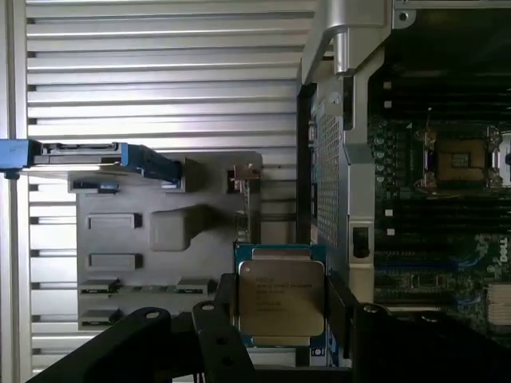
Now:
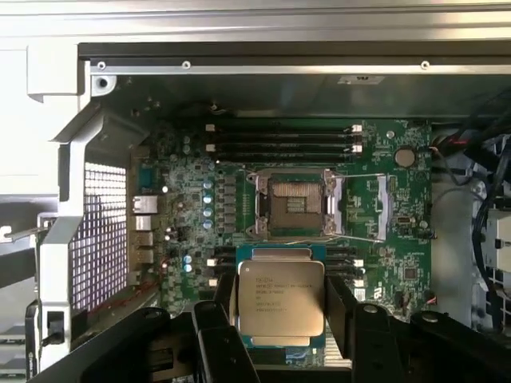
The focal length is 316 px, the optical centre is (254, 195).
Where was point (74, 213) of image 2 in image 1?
[359, 141]
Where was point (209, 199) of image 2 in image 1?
[382, 154]
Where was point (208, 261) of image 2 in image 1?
[387, 211]
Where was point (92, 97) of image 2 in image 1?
[392, 30]
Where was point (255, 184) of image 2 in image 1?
[424, 140]
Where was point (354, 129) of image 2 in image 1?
out of view
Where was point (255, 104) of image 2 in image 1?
[448, 59]
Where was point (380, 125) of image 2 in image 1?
out of view
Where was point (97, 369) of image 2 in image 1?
on the gripper
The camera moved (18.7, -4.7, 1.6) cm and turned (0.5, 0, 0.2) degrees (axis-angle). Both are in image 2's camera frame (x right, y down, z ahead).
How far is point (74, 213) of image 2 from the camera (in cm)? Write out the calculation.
In image 1: (359, 141)
Lens distortion: small
Corrected for the turn = (359, 141) rotated by (-0.5, 0, -0.2) degrees = (359, 143)
Disparity in x = 359 - 74 = 285 px
Pixels from centre = 359 - 254 = 105 px
Depth = (focal length * move right - pixels from centre * move ahead) / disparity = (316 * 18.7 - 105 * 1.6) / 285 = (5909.2 - 168) / 285 = 5741.2 / 285 = 20.1 cm
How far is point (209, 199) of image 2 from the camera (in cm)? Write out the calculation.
In image 1: (382, 154)
Lens distortion: small
Corrected for the turn = (382, 154) rotated by (-0.5, 0, -0.2) degrees = (382, 156)
Disparity in x = 382 - 209 = 173 px
Pixels from centre = 382 - 254 = 128 px
Depth = (focal length * move right - pixels from centre * move ahead) / disparity = (316 * 18.7 - 128 * 1.6) / 173 = (5909.2 - 204.8) / 173 = 5704.4 / 173 = 33.0 cm
